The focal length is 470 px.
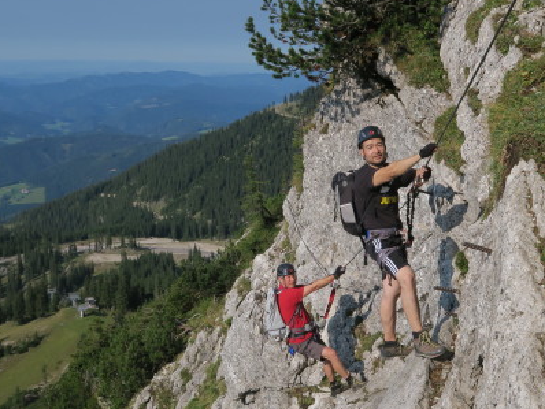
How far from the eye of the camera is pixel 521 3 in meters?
13.9

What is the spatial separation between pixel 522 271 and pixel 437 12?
1285 cm

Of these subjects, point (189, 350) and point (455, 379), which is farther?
point (189, 350)

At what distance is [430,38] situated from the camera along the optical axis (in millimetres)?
17702

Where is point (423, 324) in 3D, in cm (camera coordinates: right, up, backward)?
(393, -313, -1161)

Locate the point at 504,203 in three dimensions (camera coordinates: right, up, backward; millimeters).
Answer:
(4831, 38, -9224)

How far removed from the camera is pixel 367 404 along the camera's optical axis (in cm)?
1265

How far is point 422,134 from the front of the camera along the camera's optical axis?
16103 millimetres

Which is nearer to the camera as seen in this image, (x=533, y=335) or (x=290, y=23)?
(x=533, y=335)

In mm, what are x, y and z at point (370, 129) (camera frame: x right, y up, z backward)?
(2011, 1528, -9454)

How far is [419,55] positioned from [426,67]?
2.63 feet

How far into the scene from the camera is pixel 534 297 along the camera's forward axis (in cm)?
700

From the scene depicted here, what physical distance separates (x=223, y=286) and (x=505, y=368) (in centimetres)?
3743

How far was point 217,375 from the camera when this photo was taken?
24455mm

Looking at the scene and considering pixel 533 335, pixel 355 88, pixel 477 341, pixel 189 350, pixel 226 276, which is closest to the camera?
pixel 533 335

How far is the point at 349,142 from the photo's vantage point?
20237mm

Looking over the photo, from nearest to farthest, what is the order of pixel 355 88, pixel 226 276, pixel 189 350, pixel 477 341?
1. pixel 477 341
2. pixel 355 88
3. pixel 189 350
4. pixel 226 276

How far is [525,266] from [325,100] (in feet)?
52.1

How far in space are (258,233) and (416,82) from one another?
85.8ft

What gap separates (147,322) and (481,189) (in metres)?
43.1

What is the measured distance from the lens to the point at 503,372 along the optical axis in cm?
671

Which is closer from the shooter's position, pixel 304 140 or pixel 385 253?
pixel 385 253

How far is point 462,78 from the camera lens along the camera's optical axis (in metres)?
14.9
